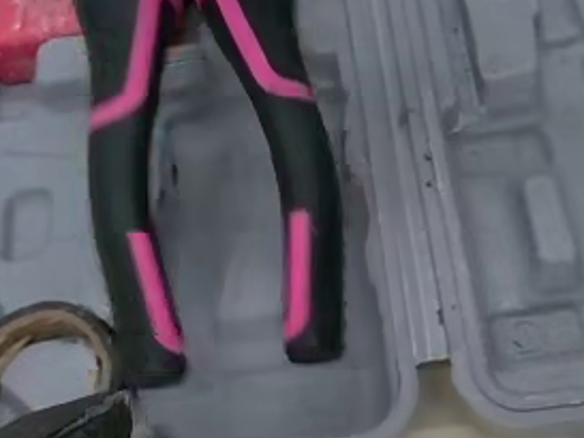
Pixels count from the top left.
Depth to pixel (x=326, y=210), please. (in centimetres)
Approx. 17.5 centimetres
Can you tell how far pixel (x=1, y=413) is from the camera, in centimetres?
Approx. 20.5 centimetres
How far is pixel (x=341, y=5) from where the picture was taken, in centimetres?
Approx. 24.8 centimetres
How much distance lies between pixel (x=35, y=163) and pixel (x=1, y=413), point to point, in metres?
Approx. 0.074 metres
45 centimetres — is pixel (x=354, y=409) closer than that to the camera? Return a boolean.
True
